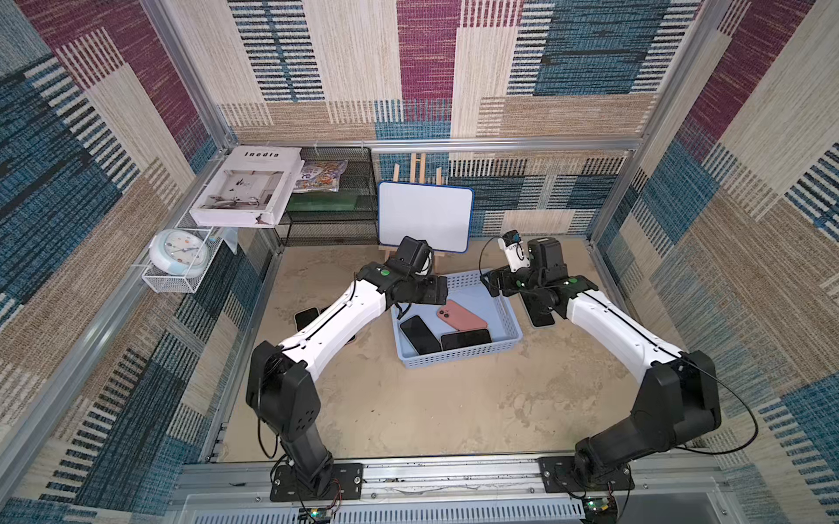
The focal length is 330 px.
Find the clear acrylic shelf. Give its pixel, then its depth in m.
(177, 284), 0.673 m
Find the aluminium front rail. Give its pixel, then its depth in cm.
(663, 489), 73.6 cm
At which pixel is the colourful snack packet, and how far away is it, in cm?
(319, 175), 86.5 cm
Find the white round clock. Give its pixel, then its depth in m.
(183, 254), 0.677 m
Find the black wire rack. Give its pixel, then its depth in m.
(346, 215), 1.171 m
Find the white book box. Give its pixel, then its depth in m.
(254, 185), 0.767 m
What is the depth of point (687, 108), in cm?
81.8
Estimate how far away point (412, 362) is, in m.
0.883
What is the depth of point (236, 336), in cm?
100.4
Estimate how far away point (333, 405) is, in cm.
86.1
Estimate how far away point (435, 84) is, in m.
0.842
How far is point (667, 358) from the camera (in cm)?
46.2
